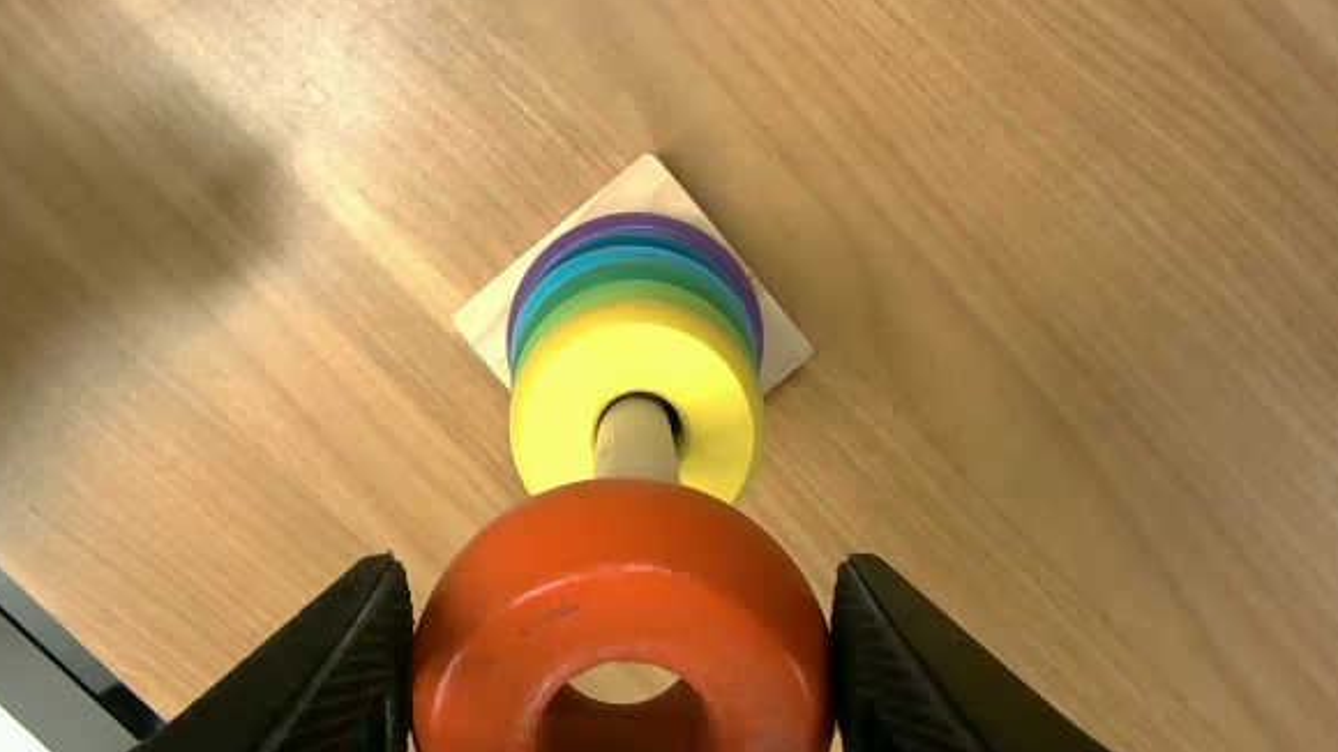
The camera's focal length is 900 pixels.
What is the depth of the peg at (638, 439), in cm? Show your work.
Actual span ≈ 1.4 cm
Opposite edges: (596, 439), (674, 439)
Span in pixels = 674 - 596 = 78 px
Distance = focal length × actual span / span in pixels = 900 × 1.4 / 78 = 16.2 cm
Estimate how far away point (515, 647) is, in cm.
8.5
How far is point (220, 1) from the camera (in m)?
0.294
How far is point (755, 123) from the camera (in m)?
0.299
